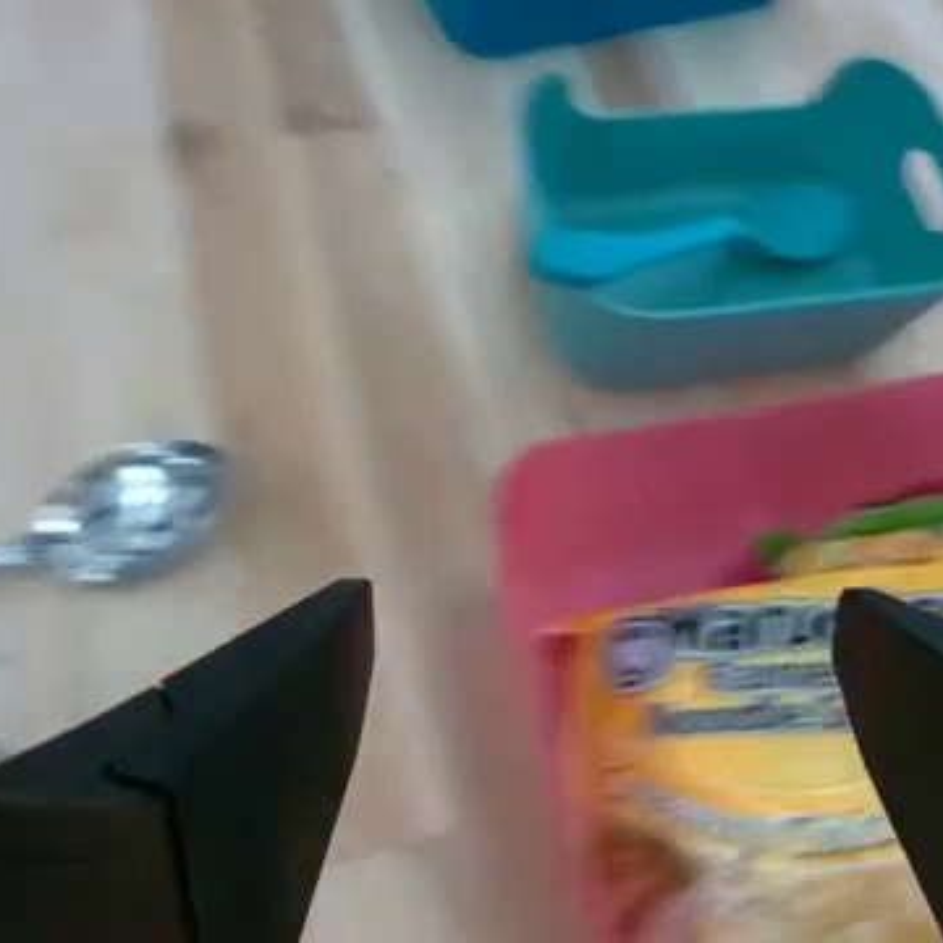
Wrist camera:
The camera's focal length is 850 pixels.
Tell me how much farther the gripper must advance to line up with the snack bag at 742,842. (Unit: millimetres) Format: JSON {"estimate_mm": 55}
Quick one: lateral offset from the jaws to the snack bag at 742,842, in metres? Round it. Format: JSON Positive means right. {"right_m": 0.04}
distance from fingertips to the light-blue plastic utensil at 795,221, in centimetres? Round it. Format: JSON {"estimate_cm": 27}
